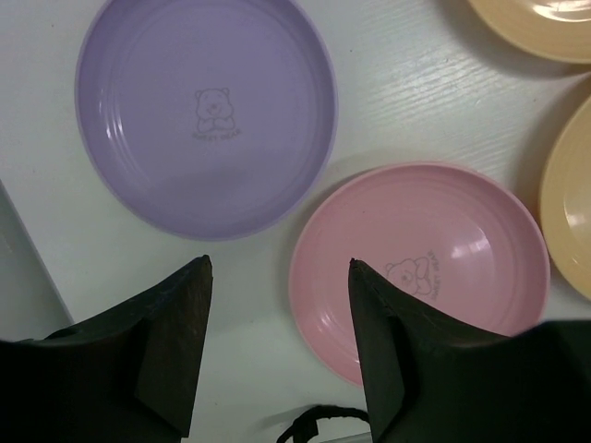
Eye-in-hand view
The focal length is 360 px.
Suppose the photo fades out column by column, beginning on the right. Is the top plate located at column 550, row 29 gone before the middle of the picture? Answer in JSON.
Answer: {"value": "yes"}
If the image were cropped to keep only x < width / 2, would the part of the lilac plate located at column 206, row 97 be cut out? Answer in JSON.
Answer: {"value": "no"}
